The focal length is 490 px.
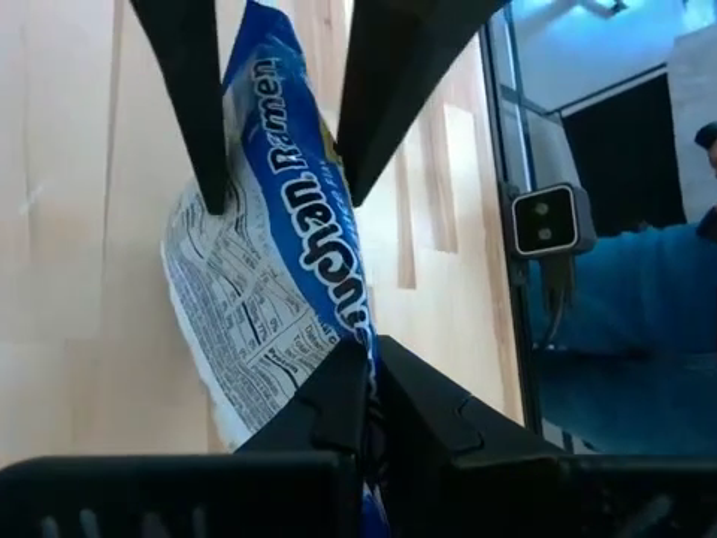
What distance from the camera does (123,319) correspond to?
185 mm

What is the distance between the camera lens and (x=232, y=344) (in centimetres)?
12.6

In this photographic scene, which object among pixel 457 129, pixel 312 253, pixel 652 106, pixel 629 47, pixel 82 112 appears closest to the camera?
pixel 312 253

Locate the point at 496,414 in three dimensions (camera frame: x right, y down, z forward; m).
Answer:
(0.020, 0.021, 0.070)

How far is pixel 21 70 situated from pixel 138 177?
57 mm

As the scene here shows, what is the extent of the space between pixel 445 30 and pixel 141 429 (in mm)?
172

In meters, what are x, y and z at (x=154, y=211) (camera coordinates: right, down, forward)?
(-0.088, -0.025, 0.201)

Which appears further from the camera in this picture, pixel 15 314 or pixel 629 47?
pixel 629 47

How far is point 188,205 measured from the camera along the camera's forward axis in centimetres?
14.0

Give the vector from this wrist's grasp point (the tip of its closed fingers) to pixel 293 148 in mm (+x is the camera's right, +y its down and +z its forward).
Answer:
(-18, -49, 5)

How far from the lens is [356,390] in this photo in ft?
0.25

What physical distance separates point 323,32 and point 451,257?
0.539ft

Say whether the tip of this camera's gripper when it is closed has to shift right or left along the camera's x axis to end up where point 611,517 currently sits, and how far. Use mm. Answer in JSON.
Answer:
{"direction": "right", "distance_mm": 17}

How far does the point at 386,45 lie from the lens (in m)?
0.12

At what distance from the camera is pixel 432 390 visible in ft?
0.26

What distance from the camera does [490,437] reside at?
6.3 cm

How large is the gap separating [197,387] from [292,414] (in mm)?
147

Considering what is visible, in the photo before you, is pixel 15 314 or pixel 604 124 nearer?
pixel 15 314

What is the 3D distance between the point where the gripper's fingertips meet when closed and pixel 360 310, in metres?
0.02

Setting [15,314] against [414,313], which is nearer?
[15,314]

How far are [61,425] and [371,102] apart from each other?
0.500ft

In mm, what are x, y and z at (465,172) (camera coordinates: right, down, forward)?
(77, -70, 360)

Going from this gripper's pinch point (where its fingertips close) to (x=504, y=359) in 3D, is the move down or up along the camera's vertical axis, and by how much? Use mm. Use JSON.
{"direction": "down", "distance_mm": 44}

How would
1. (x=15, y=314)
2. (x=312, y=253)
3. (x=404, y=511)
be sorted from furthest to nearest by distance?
(x=15, y=314), (x=312, y=253), (x=404, y=511)

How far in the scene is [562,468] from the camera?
0.04m

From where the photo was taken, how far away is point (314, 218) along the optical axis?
0.11m

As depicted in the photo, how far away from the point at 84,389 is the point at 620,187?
1.97m
